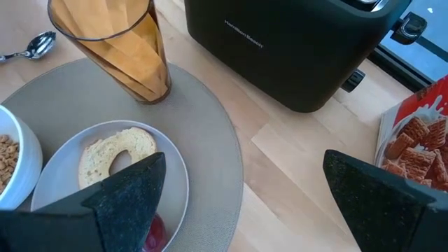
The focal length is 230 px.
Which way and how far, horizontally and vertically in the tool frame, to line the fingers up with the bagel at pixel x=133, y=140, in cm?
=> Left 13.2 centimetres / down 6.9 centimetres
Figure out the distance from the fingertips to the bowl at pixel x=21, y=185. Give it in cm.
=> 28.6 centimetres
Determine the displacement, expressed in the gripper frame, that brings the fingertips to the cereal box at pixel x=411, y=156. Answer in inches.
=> Right 7.4 inches / down 2.3 inches / forward 4.6 inches
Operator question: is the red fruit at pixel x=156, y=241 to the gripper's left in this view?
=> Yes
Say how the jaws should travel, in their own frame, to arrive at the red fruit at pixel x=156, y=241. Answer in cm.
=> Left 8.5 centimetres / down 15.2 centimetres / forward 9.5 centimetres
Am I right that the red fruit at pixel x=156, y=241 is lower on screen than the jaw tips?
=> Yes
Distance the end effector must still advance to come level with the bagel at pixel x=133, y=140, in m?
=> 0.184 metres
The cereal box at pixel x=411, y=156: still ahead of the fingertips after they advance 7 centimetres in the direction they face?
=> Yes
